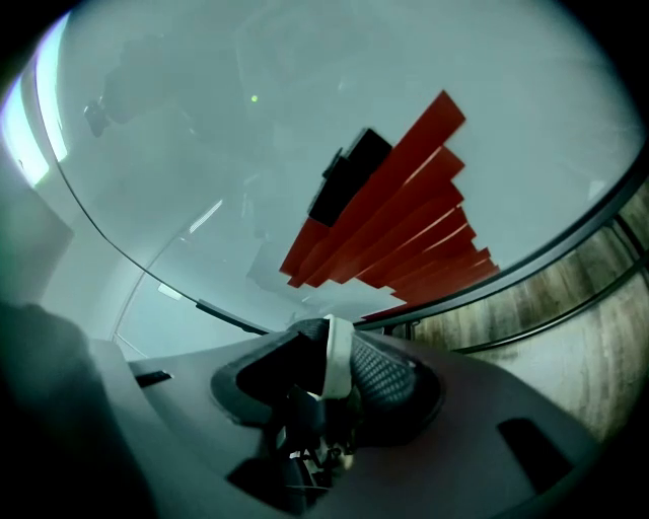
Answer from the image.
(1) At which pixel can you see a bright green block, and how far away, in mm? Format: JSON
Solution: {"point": null, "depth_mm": null}
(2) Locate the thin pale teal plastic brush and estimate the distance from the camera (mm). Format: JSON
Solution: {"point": null, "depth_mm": null}
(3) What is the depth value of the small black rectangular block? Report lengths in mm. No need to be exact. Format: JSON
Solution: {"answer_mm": 39}
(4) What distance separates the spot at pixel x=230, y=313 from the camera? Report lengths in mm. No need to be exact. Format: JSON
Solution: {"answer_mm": 370}
